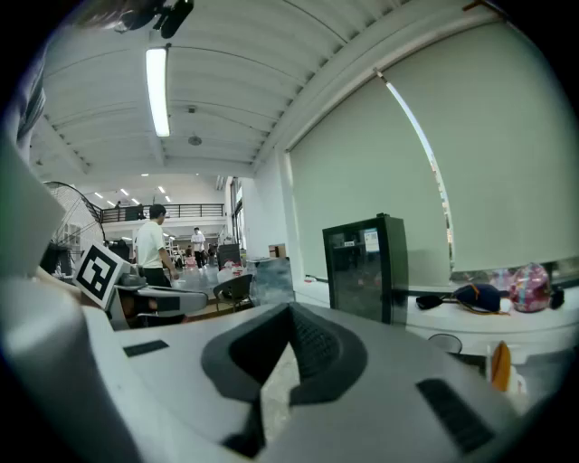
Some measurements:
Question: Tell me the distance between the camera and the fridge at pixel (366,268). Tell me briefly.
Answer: Close to 0.60 m.

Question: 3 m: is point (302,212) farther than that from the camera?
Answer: No

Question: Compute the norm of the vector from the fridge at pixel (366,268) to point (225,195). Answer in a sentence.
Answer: My estimate is 6.54 m.

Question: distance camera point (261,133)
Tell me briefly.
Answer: About 2.03 m.

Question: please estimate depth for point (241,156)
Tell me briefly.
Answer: Roughly 2.59 m from the viewpoint.

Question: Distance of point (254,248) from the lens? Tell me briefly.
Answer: Maybe 3.21 m.

